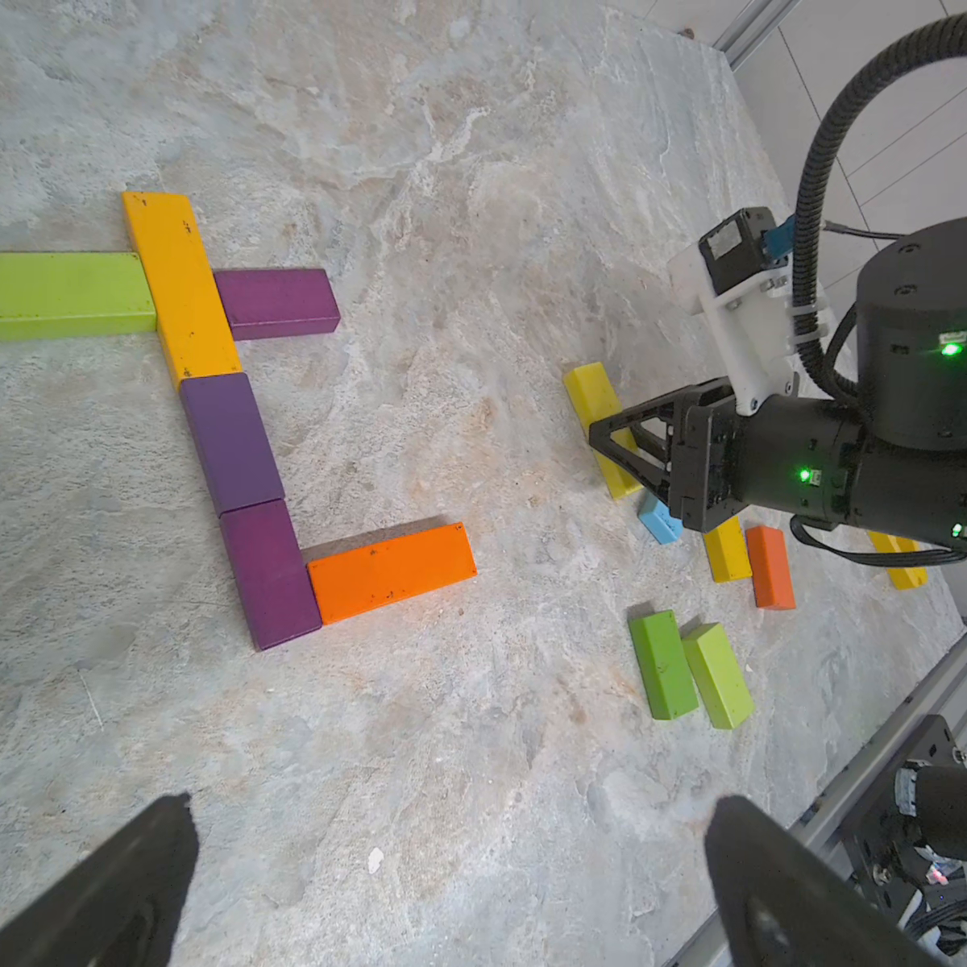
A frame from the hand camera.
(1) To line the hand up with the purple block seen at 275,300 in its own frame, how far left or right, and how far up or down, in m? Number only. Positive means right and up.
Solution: (-0.090, 0.053)
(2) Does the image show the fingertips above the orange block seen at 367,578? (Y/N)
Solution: N
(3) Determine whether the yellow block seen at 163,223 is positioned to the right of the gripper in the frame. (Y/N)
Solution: N
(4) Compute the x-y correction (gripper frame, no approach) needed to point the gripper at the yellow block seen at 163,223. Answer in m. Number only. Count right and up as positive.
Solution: (-0.137, 0.085)
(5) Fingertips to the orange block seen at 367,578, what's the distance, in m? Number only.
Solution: 0.168
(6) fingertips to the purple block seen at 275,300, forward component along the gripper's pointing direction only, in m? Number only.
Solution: 0.225
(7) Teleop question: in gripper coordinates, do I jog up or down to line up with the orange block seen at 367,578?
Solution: down
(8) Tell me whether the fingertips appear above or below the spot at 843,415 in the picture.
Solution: below
